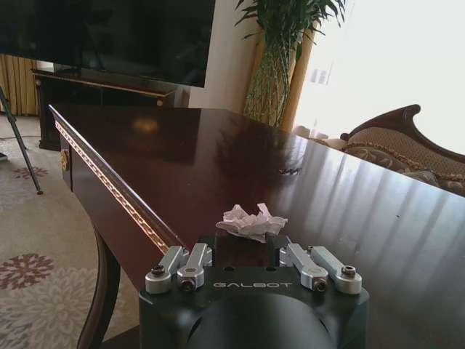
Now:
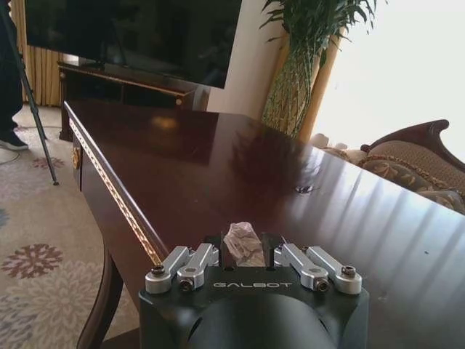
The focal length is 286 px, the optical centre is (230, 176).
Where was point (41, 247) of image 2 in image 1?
[30, 257]
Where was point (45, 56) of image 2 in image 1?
[17, 64]
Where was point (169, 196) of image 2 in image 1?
[163, 182]
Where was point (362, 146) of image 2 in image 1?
[342, 135]
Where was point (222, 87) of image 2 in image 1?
[202, 86]
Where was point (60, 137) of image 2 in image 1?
[40, 146]
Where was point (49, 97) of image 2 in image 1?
[24, 105]
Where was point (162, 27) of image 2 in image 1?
[137, 29]
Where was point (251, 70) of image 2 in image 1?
[229, 68]
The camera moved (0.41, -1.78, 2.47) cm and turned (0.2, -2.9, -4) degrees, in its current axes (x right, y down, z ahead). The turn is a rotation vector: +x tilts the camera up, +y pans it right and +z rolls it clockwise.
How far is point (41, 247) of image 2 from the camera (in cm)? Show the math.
Same point in image 1: (30, 257)
Lens distortion: small
Corrected for the turn = (30, 257) rotated by (-0.2, 2.9, 4) degrees = (46, 242)
Disparity in x = 46 - 41 = 5 px, too small to triangulate
Depth ≈ 123.5 cm
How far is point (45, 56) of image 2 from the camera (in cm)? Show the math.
Same point in image 1: (17, 64)
Lens distortion: small
Corrected for the turn = (17, 64) rotated by (-0.2, 2.9, 4) degrees = (47, 55)
Disparity in x = 47 - 45 = 2 px, too small to triangulate
Depth ≈ 275.4 cm
